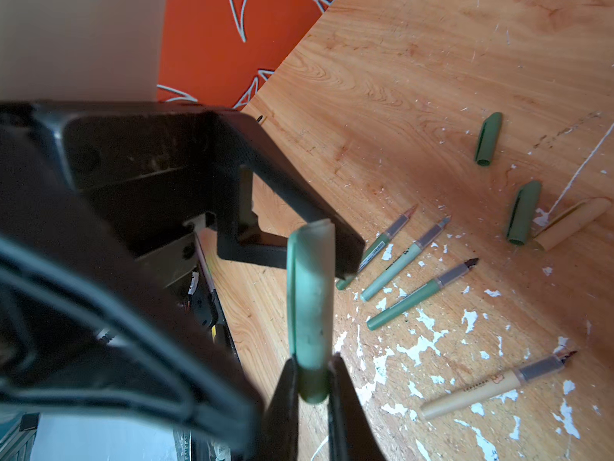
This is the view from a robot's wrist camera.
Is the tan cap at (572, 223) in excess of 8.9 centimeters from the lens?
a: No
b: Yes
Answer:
b
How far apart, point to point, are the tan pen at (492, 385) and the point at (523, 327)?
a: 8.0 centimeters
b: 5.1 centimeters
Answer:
b
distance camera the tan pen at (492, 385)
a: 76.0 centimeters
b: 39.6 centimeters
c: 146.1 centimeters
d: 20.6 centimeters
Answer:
d
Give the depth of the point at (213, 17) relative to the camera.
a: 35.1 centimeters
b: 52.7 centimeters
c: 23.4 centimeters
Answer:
b
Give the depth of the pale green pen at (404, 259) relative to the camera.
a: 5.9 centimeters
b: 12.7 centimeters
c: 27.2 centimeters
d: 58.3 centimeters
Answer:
c
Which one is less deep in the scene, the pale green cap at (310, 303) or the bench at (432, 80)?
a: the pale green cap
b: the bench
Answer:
a
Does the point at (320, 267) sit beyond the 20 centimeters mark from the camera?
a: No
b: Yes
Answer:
a
